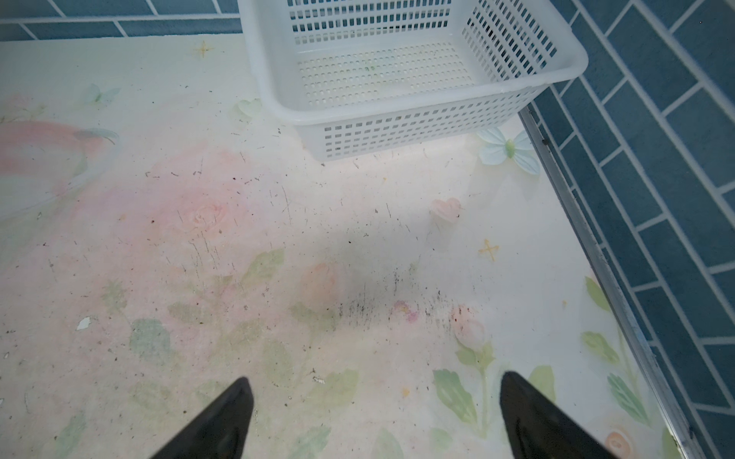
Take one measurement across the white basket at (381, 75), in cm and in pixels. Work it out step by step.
True size ≈ 30.4 cm
Opposite edges: (257, 80), (564, 80)
Size in the image = 564 - 257 = 307 px
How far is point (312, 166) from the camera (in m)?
0.331
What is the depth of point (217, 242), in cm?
28.5
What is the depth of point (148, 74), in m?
0.366
